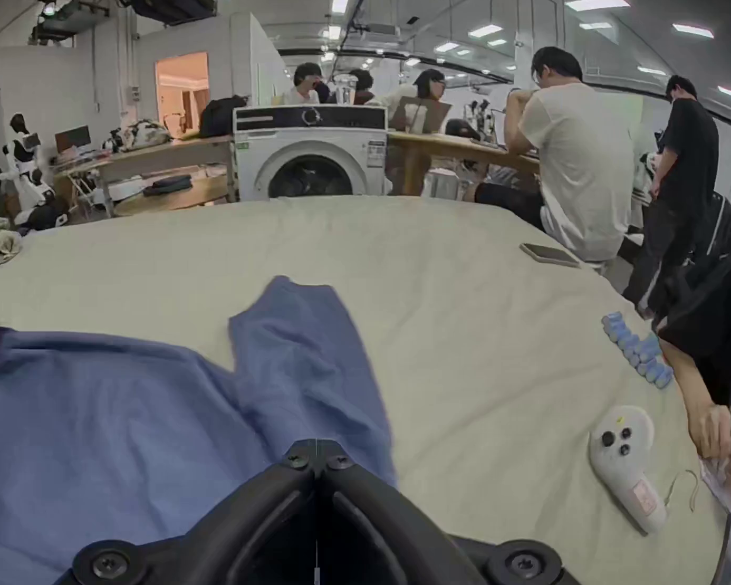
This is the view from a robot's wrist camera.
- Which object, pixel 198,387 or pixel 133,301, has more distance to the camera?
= pixel 133,301
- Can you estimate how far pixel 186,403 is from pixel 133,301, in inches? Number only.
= 9.0
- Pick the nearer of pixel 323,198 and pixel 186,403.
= pixel 186,403
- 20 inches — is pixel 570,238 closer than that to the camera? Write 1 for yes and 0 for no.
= 0
